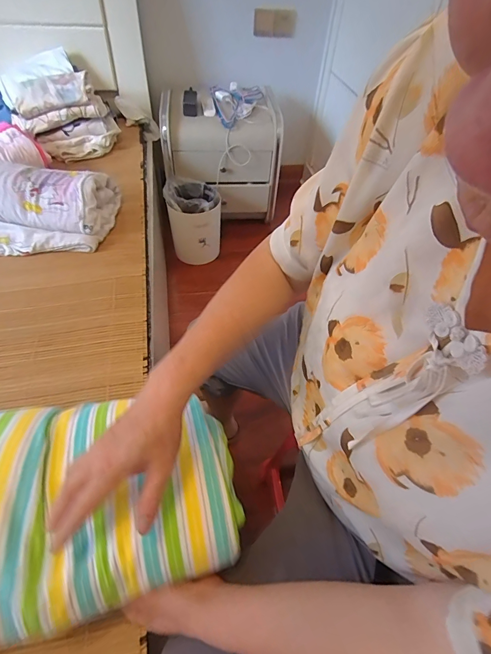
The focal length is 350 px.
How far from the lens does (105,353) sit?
68.7cm

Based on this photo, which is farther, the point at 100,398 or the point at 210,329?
the point at 100,398

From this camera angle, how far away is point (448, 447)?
0.209 meters

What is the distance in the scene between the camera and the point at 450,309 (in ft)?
0.716

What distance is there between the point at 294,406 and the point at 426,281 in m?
0.221

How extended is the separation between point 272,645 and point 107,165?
4.104 ft

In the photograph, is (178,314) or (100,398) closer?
(100,398)

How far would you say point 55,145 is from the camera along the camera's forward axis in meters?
1.212

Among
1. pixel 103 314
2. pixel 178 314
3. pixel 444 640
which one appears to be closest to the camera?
pixel 444 640

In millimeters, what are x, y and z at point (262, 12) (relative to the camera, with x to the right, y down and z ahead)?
(73, -1324, 1457)

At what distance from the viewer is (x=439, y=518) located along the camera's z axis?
0.218 m

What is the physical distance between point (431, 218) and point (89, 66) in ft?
5.901

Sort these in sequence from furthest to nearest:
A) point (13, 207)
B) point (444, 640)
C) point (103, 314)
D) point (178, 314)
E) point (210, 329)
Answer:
1. point (178, 314)
2. point (13, 207)
3. point (103, 314)
4. point (210, 329)
5. point (444, 640)

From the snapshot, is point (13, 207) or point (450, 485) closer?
point (450, 485)

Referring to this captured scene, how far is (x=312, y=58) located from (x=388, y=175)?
1.795m

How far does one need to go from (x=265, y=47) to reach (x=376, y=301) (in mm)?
1758

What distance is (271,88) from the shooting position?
64.80 inches

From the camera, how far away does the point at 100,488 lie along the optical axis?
302 millimetres

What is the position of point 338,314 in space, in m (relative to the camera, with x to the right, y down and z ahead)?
(0.082, -0.011, 0.308)

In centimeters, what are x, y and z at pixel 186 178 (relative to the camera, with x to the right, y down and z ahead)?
(-23.7, -59.9, 139.9)

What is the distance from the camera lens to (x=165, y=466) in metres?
0.318

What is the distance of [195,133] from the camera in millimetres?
1395

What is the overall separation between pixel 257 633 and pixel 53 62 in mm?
1676
